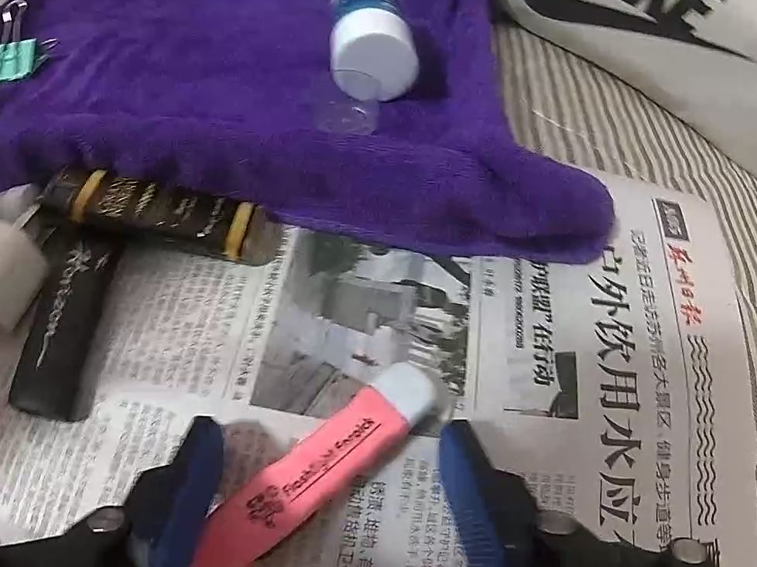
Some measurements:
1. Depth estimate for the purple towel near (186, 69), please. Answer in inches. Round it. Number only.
8
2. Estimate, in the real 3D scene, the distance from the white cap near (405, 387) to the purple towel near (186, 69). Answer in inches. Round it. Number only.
8
